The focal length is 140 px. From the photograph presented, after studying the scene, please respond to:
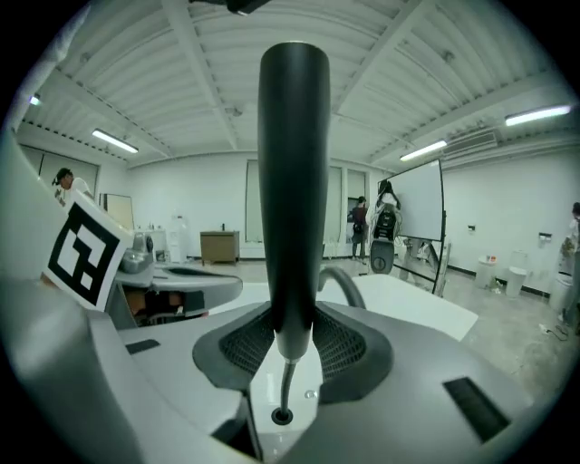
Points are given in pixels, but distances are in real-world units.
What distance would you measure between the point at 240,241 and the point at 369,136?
5.508 m

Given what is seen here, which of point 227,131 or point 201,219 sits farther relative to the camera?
point 201,219

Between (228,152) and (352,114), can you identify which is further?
(228,152)

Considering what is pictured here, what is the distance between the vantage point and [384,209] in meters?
2.037

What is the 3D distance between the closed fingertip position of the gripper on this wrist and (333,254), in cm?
517.5

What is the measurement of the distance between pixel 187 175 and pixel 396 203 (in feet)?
21.234

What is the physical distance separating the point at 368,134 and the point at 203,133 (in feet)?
16.835

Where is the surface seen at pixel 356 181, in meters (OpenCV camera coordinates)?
(2.678, -2.032, 5.190)

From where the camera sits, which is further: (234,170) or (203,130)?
(234,170)

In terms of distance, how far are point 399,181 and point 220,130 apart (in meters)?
4.927

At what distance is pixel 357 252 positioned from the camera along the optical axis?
493.0cm

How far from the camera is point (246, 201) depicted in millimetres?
4682

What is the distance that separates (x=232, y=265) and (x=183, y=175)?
3968mm

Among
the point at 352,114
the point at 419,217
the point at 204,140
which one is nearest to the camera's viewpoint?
the point at 419,217

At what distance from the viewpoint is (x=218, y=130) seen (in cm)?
334.3

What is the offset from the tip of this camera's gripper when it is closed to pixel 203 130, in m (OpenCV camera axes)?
(-2.704, -3.157, 3.121)

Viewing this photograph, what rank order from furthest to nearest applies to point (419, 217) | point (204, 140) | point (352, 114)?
point (204, 140) > point (352, 114) > point (419, 217)

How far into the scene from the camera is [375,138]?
341.2 cm

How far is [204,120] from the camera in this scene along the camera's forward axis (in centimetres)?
281.3

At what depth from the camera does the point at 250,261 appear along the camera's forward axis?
15.381ft

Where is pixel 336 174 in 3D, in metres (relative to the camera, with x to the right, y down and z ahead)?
(1.771, -2.225, 5.049)

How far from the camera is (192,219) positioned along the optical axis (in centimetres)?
447.8

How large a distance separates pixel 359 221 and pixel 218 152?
582.8 centimetres

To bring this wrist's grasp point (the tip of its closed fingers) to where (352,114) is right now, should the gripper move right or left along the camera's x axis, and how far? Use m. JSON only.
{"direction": "right", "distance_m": 1.577}

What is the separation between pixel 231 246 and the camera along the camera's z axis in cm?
411.5

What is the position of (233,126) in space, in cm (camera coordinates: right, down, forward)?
(-173.1, -310.5, 332.1)

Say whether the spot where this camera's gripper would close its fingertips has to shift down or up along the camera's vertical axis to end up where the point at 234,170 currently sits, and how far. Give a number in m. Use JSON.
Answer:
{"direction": "up", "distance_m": 2.227}
